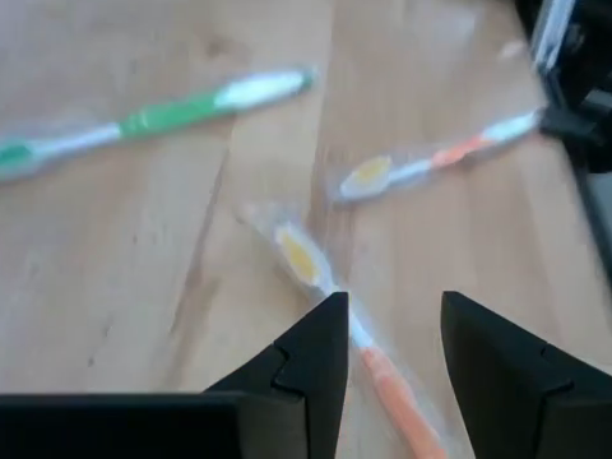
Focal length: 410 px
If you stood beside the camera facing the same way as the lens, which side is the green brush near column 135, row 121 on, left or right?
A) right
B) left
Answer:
B)
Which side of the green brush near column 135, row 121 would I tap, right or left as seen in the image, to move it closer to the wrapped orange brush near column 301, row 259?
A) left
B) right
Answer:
A)
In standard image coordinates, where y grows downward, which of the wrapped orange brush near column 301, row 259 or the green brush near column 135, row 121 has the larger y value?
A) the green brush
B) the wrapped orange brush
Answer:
B)
